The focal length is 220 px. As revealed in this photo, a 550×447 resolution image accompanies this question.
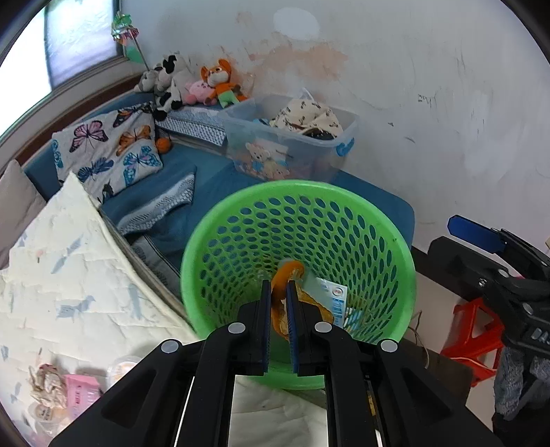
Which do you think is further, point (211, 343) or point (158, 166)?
point (158, 166)

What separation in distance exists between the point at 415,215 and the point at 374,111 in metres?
0.47

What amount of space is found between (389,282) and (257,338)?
0.23 metres

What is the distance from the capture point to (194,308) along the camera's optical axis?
18.6cm

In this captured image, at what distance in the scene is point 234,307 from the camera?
0.35m

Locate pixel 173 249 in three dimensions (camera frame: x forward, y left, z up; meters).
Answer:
(0.598, 0.309, -0.075)

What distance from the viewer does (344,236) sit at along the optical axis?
0.33 meters

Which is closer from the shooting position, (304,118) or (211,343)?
(211,343)

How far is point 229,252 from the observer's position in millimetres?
315

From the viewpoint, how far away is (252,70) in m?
0.78

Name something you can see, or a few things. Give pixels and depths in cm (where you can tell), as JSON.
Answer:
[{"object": "red stool", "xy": [475, 330]}, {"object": "pink packet", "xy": [80, 389]}, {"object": "plastic cup", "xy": [119, 369], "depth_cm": 13.7}, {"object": "green perforated basket", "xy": [297, 186], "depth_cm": 31.1}, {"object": "white quilt", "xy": [67, 274]}]

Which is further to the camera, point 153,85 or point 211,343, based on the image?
point 153,85

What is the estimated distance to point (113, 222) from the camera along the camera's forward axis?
0.67 meters

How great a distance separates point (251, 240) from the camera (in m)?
0.35

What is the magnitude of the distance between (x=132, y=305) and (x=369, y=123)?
0.84 metres

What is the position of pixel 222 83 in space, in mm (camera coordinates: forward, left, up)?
(836, 245, 660)

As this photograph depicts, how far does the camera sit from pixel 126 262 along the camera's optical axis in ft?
0.73

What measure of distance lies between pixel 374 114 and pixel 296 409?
2.693ft
